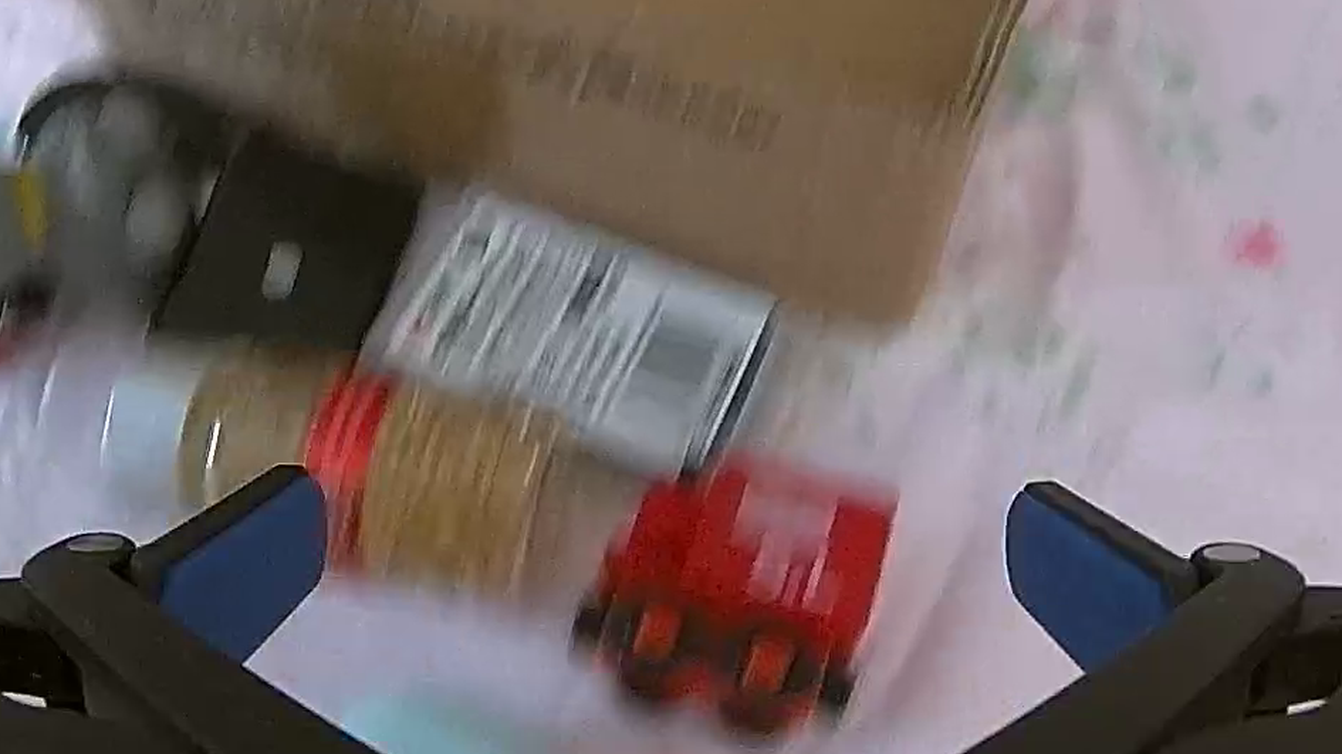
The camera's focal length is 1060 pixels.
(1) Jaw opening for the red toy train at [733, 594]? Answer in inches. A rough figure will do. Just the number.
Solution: 2
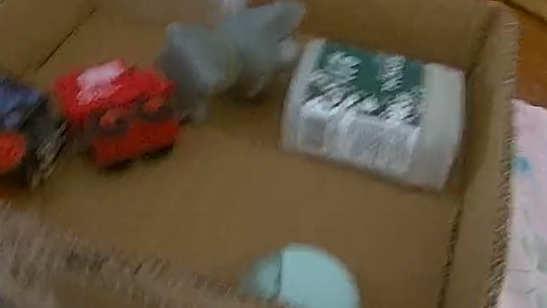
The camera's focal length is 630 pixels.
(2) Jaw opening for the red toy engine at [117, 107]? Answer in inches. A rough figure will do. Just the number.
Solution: 2
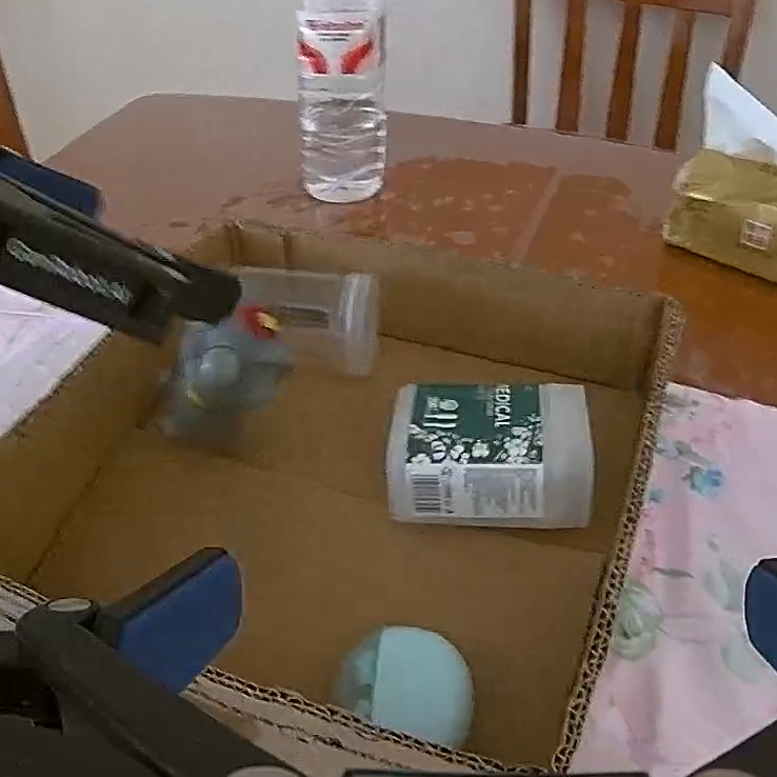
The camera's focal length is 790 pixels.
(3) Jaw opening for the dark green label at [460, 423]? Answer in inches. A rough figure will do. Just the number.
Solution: 2
